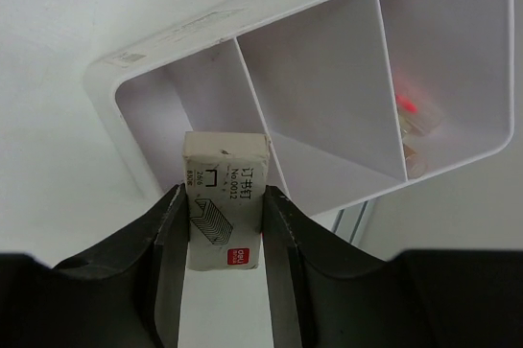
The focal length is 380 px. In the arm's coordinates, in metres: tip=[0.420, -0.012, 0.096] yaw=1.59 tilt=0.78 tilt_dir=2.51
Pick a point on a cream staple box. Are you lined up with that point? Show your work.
Cream staple box: pixel (225, 214)
Where the gripper would land, going straight down: (224, 193)
Error right in the image ≈ -0.007 m
Error up in the image ≈ -0.003 m
Image right, in the arm's axes = (cos(yaw), sin(yaw)) = (cos(1.59), sin(1.59)) = (-0.019, 1.000)
Image up, in the arm's axes = (-sin(yaw), cos(yaw)) = (-1.000, -0.019)
Move = error right * image right + error up * image up = -0.007 * (-0.019, 1.000) + (-0.003) * (-1.000, -0.019) = (0.003, -0.007) m
Goal = tip + move = (0.420, -0.012) + (0.003, -0.007) = (0.423, -0.019) m
Length of the move = sqrt(0.003^2 + (-0.007)^2) = 0.008 m
Lined up (within 0.02 m)? 0.008 < 0.02, so yes
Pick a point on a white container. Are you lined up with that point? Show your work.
White container: pixel (315, 94)
Where the gripper would land, going straight down: (224, 193)
Error right in the image ≈ 0.072 m
Error up in the image ≈ 0.030 m
Image right, in the arm's axes = (cos(yaw), sin(yaw)) = (cos(1.59), sin(1.59)) = (-0.019, 1.000)
Image up, in the arm's axes = (-sin(yaw), cos(yaw)) = (-1.000, -0.019)
Move = error right * image right + error up * image up = 0.072 * (-0.019, 1.000) + 0.030 * (-1.000, -0.019) = (-0.031, 0.071) m
Goal = tip + move = (0.420, -0.012) + (-0.031, 0.071) = (0.389, 0.059) m
Length of the move = sqrt((-0.031)^2 + 0.071^2) = 0.077 m
Lined up (within 0.02 m)? 0.077 >= 0.02, so no
